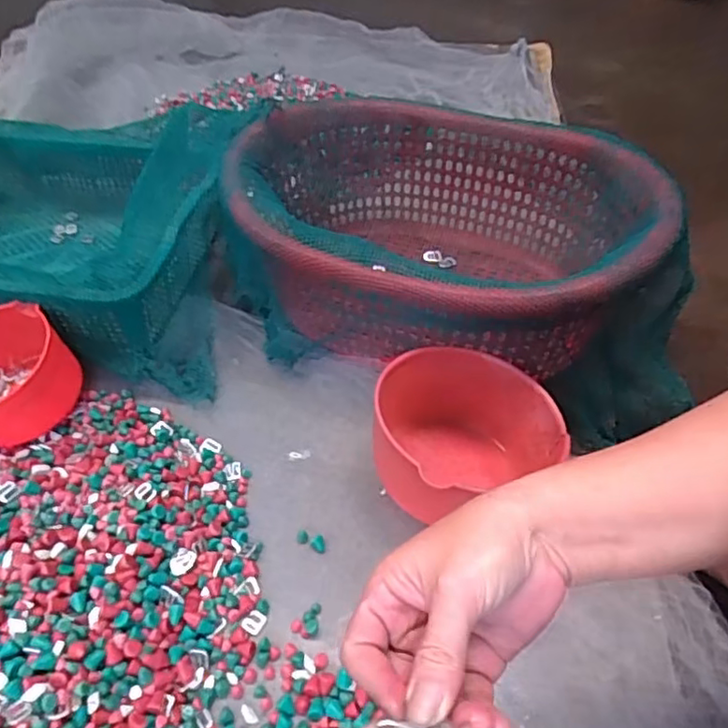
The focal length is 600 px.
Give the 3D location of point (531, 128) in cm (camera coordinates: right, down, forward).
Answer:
(22.6, -31.7, 80.4)

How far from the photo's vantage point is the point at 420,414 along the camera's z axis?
66.7 cm

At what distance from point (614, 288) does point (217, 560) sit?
0.465 metres

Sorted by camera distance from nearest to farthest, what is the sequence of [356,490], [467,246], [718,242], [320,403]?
[356,490] → [320,403] → [467,246] → [718,242]

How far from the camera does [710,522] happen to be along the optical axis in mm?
280

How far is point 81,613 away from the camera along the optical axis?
0.511m

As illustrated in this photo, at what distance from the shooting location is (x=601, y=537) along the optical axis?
282 millimetres

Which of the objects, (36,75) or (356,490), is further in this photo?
(36,75)

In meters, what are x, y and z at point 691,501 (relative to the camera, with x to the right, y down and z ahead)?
(0.153, 0.064, 0.279)

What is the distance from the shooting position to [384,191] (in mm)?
944

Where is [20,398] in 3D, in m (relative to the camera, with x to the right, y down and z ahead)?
(-0.353, 0.035, 0.614)

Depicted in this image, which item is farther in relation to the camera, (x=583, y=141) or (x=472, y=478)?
(x=583, y=141)

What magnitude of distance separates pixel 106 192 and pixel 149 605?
69.2cm

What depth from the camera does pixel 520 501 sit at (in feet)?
0.922

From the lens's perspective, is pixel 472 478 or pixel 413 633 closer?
pixel 413 633

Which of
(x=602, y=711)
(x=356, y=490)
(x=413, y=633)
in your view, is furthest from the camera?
(x=356, y=490)

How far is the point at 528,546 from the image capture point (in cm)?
27.3

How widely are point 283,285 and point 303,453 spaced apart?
7.45 inches

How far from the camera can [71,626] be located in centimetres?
50.1

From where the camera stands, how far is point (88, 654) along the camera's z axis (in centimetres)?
48.7

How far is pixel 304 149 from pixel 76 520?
0.565 metres

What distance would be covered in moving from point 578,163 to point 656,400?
34.1 centimetres

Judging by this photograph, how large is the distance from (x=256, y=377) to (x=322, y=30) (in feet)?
3.642
